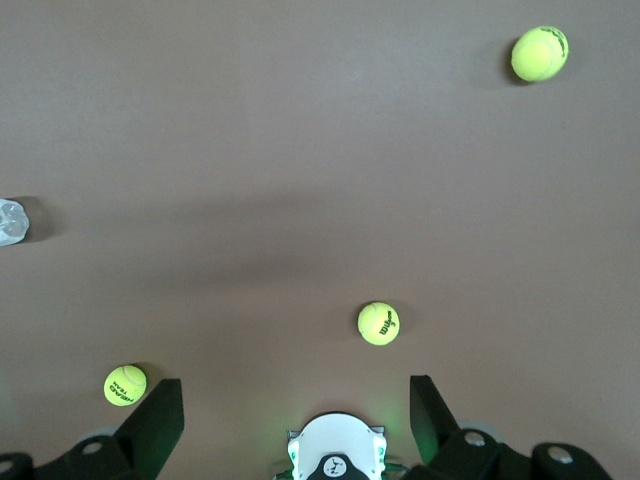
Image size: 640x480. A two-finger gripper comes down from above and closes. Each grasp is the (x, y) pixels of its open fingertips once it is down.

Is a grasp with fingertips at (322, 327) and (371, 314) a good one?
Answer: No

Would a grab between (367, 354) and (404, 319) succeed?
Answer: No

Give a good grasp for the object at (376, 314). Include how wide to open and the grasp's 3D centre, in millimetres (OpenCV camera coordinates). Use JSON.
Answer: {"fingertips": [[352, 326], [403, 315]], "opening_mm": 85, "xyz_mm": [92, 131, 642]}

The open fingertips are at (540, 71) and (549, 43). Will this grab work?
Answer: No

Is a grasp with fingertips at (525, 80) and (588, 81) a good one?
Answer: No

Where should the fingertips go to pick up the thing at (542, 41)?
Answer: [[531, 22], [541, 87]]

